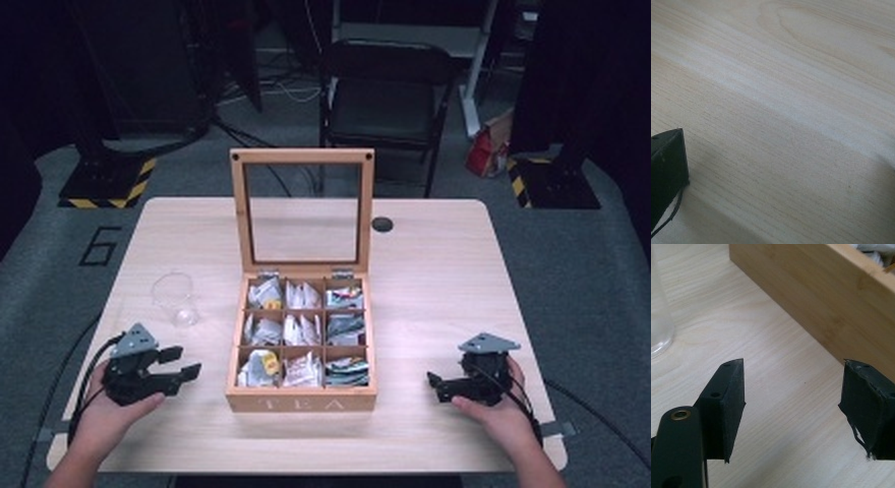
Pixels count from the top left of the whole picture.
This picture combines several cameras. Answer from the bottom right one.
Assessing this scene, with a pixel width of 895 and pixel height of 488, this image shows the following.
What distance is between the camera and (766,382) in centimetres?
16.4

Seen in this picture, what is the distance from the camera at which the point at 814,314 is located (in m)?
0.175

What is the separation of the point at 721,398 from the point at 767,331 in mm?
126

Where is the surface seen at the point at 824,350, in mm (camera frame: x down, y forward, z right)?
(-13, 185, 43)

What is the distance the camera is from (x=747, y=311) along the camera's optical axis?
199 mm

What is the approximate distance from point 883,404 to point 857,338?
90 millimetres

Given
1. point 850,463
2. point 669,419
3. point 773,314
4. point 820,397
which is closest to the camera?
point 669,419

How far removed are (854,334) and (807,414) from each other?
6.5cm

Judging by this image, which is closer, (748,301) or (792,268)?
(792,268)

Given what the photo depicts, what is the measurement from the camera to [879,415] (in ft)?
0.241

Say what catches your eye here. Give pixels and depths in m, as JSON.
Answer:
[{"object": "box wall", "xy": [886, 320], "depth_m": 0.128}]

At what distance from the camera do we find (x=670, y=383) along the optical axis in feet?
0.511

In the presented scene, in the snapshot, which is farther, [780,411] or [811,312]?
[811,312]

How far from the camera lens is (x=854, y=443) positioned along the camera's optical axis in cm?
14.7

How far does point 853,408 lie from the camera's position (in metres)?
0.091

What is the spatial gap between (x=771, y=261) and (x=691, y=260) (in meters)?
0.097

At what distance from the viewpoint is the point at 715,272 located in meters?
0.223

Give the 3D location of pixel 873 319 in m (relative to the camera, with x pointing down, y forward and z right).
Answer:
(-0.029, 0.135, 0.062)
